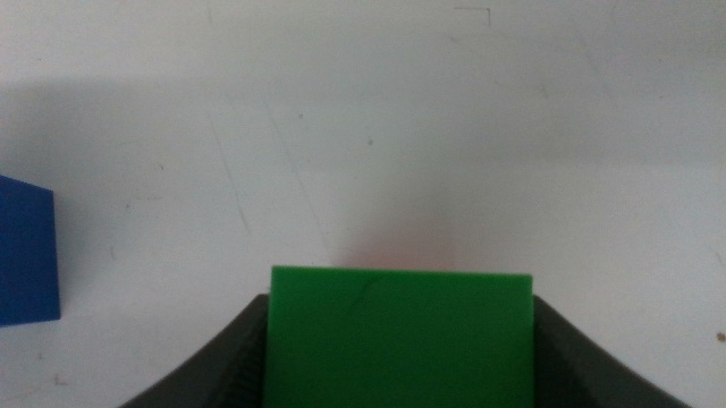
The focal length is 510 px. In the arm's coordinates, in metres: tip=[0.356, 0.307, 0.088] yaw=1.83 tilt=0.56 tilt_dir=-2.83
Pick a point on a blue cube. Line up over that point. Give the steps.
Blue cube: at (28, 265)
Going straight down, the gripper lands at: (391, 339)
Error right in the picture: about -0.121 m
Error up in the picture: about 0.020 m
Picture right, in the arm's axes = (cos(yaw), sin(yaw)) = (cos(1.83), sin(1.83)) = (-0.256, 0.967)
Picture up, in the arm's axes = (-sin(yaw), cos(yaw)) = (-0.967, -0.256)
Move = error right * picture right + error up * picture up = -0.121 * (-0.256, 0.967) + 0.020 * (-0.967, -0.256) = (0.012, -0.122) m
New position = tip + move = (0.356, 0.307) + (0.012, -0.122) = (0.368, 0.185) m
Distance to move = sqrt(0.012^2 + (-0.122)^2) = 0.123 m
Lined up before the move (within 0.02 m)? 0.123 >= 0.02, so no
